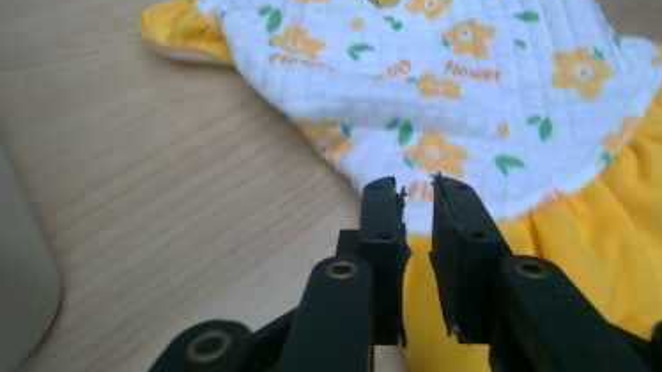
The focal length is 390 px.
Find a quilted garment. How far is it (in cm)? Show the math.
Location: (480, 84)
Edge pixels: (273, 104), (648, 104)
Apparent span = 648 - 273 = 375 px
Real span ≈ 18.5 cm
Distance from the camera = focal length * real span / apparent span = 390 * 18.5 / 375 = 19.2 cm
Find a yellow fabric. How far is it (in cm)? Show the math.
Location: (177, 32)
Edge pixels: (155, 46), (217, 26)
Apparent span = sqrt((217 - 155)^2 + (46 - 26)^2) = 65 px
Real span ≈ 3.5 cm
Distance from the camera = focal length * real span / apparent span = 390 * 3.5 / 65 = 21.0 cm
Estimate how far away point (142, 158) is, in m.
0.179
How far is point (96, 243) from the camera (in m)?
0.157
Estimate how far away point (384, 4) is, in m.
0.228
